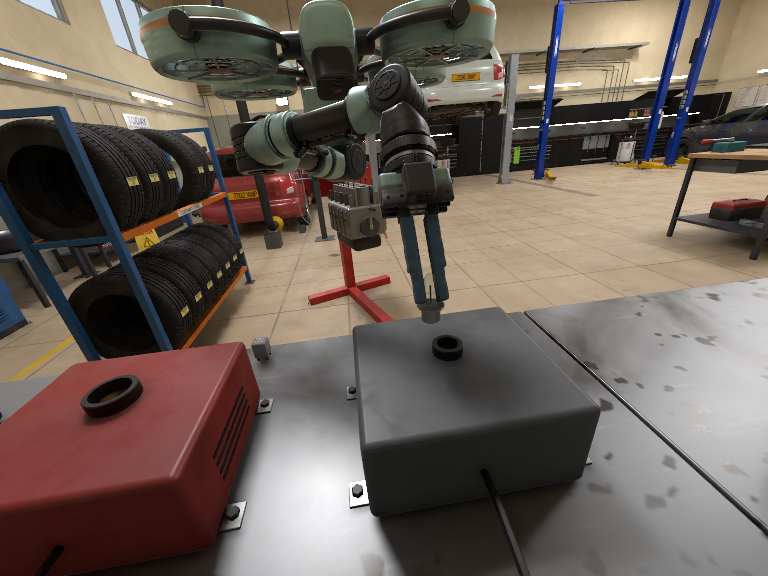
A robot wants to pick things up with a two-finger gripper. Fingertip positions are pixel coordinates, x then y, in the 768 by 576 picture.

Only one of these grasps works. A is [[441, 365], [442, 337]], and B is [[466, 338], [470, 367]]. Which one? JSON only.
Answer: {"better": "A", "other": "slips"}

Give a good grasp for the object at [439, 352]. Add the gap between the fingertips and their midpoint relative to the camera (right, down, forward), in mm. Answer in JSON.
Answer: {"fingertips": [[424, 349], [472, 352]], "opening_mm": 60, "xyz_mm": [81, 80, 395]}

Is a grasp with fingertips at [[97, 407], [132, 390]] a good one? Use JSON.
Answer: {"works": false, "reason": "too_narrow"}

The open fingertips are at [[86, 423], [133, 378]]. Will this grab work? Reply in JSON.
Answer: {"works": true}

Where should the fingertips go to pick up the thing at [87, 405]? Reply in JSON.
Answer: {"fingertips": [[73, 419], [152, 380]]}

